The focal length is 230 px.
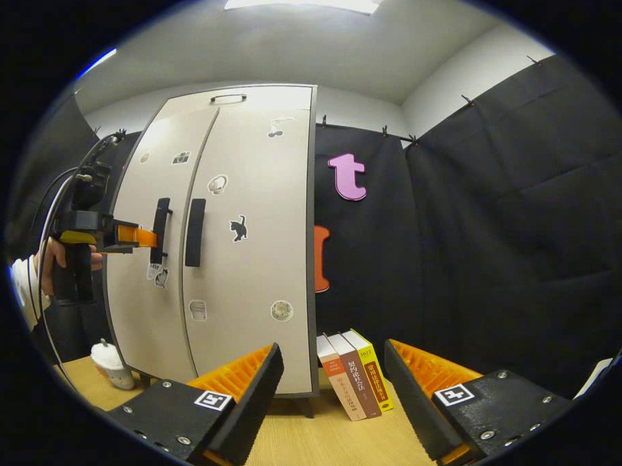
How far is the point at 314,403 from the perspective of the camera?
450 mm

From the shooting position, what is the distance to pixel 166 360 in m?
0.345

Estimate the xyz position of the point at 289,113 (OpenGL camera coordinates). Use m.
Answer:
(-0.067, 0.383, -0.531)

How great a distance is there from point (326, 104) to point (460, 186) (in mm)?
1492

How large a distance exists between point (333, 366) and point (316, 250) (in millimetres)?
625

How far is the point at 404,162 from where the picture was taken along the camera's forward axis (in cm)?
109.1

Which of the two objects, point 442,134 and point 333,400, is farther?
point 442,134

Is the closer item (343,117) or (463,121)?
(463,121)

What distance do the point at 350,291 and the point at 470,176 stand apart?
78.2 cm

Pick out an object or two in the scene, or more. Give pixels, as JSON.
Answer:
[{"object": "wooden desk", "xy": [327, 448]}]

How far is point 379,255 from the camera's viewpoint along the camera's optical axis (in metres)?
0.961

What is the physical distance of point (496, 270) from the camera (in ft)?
1.900

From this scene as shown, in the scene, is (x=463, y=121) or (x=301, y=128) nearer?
(x=301, y=128)

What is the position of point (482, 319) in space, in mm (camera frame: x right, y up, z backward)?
(652, -375, -585)

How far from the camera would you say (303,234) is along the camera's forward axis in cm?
45.8

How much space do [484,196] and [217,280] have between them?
0.943m

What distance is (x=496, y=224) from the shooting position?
59.5cm

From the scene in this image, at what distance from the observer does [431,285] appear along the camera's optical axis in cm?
87.7
